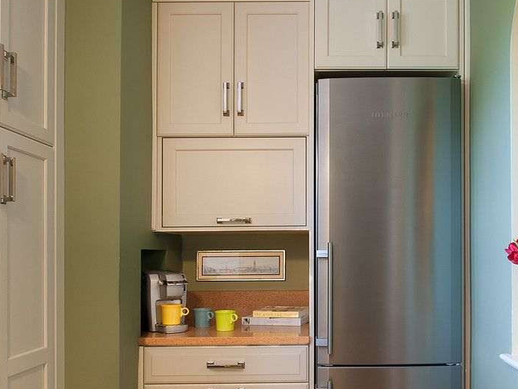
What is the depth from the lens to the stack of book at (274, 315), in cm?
288.1
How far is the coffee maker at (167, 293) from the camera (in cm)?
271.9
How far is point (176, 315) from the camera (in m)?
2.695
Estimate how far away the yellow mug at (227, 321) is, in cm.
276.4
